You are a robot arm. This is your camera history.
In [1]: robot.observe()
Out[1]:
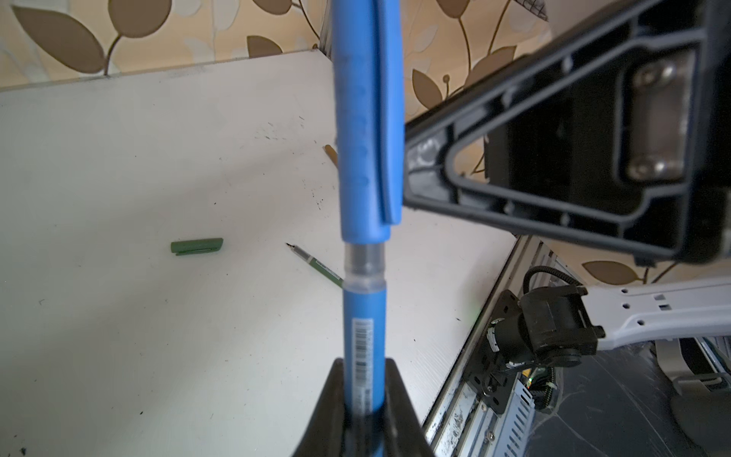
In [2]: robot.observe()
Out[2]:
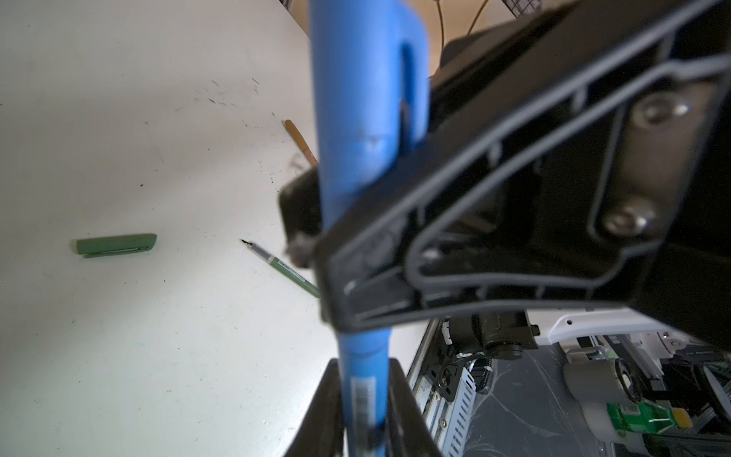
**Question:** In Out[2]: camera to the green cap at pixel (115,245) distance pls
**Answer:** 9.8 inches

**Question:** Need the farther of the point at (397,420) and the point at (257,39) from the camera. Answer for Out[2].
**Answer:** The point at (257,39)

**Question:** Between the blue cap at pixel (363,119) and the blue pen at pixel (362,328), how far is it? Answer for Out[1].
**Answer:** 1.8 inches

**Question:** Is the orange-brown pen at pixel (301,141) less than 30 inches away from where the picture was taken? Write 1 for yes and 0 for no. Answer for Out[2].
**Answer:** 1

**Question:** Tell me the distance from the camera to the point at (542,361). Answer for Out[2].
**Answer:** 23.3 inches

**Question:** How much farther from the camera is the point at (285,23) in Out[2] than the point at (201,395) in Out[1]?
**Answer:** 11.9 inches

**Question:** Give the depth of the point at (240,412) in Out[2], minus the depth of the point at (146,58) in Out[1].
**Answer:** -8.5 inches

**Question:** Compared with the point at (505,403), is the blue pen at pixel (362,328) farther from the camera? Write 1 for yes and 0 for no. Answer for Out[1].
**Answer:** 0

